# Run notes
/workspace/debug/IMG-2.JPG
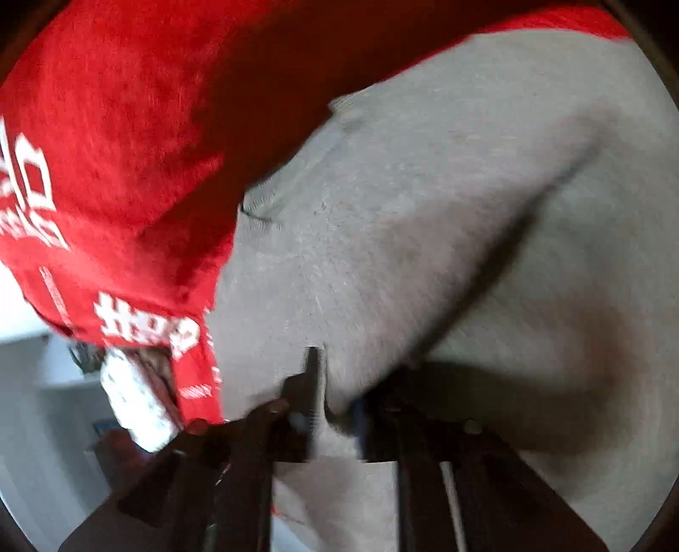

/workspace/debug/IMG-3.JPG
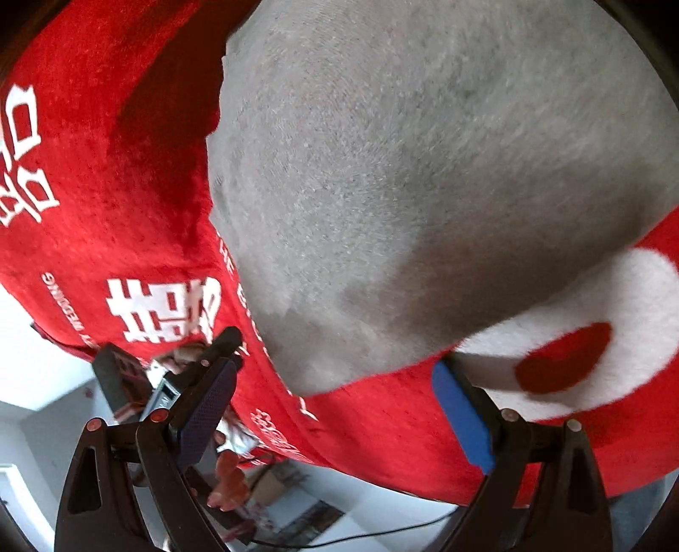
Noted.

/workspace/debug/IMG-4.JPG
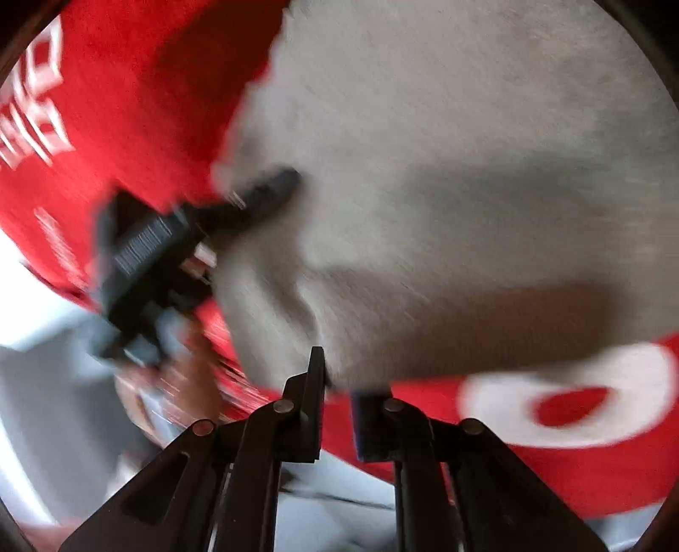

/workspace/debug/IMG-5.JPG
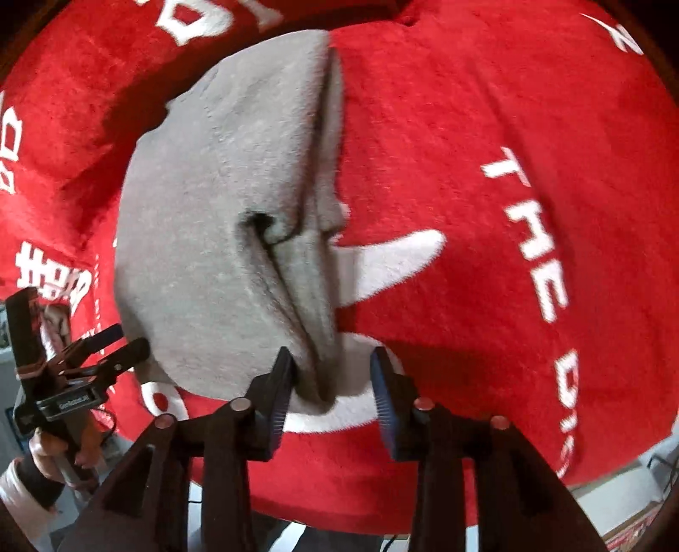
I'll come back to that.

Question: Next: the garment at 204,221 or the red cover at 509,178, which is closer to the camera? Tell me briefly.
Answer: The red cover, it seems.

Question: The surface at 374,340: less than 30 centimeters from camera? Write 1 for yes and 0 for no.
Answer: 1

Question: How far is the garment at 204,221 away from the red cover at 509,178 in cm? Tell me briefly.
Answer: 19 centimeters

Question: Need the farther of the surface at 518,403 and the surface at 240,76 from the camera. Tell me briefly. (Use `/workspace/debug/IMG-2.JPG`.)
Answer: It would be the surface at 240,76.

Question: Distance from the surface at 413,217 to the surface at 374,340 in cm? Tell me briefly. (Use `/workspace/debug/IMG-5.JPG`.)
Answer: 7 centimeters or so.

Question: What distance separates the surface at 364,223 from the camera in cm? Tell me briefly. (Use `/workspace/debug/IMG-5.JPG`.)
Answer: Depth: 13 centimeters.

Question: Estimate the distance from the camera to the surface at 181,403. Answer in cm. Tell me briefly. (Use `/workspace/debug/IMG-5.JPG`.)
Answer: 19 centimeters.

